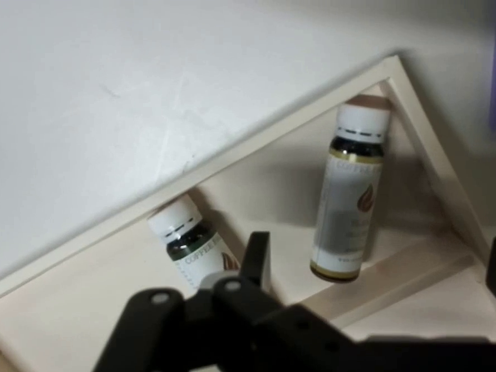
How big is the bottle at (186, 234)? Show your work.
True size ≈ 3.7 cm
Endpoints: (167, 204), (212, 272)
Apparent size = sqrt((212 - 167)^2 + (272 - 204)^2) = 82 px
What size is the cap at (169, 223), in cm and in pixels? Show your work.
True size ≈ 2.2 cm
Endpoints: (155, 234), (195, 204)
Apparent size = sqrt((195 - 155)^2 + (234 - 204)^2) = 50 px
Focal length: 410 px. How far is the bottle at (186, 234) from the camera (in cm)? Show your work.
Distance = focal length * true size / apparent size = 410 * 3.7 / 82 = 18.5 cm
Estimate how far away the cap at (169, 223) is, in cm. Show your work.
Distance = focal length * true size / apparent size = 410 * 2.2 / 50 = 18.0 cm
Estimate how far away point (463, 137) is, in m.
0.189
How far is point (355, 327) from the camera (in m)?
0.214
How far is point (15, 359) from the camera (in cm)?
22.2
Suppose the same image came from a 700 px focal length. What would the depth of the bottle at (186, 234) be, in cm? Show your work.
Distance = focal length * true size / apparent size = 700 * 3.7 / 82 = 31.6 cm
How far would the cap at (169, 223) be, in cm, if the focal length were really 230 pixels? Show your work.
Distance = focal length * true size / apparent size = 230 * 2.2 / 50 = 10.1 cm
